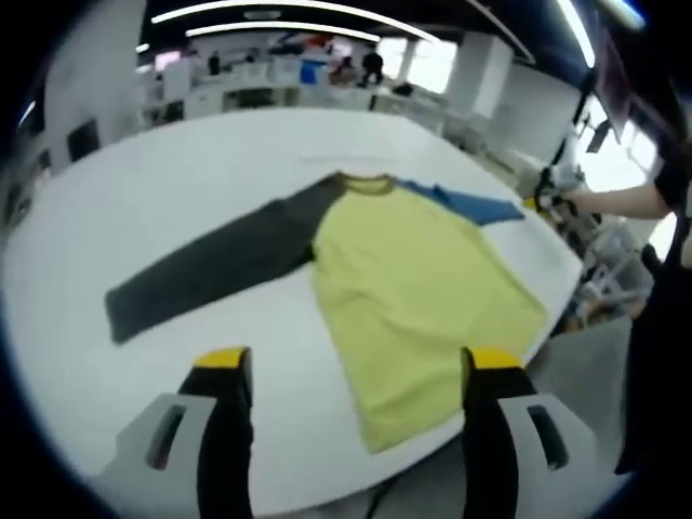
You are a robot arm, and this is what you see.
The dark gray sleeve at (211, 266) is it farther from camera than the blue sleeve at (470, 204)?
No
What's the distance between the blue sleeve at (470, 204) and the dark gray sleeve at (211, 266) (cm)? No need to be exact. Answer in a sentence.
The estimated distance from the dark gray sleeve at (211, 266) to the blue sleeve at (470, 204) is 55 centimetres.
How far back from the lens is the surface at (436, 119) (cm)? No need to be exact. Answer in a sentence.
The surface at (436, 119) has a depth from the camera of 225 centimetres.
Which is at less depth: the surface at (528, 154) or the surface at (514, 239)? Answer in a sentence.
In this photo, of the surface at (528, 154) and the surface at (514, 239), the one closer to the camera is the surface at (514, 239).
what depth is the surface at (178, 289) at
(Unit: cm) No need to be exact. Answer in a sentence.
The distance between the camera and the surface at (178, 289) comes out to 22 centimetres.
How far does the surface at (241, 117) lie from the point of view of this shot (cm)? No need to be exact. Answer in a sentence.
Measured from the camera, the surface at (241, 117) is 72 centimetres away.
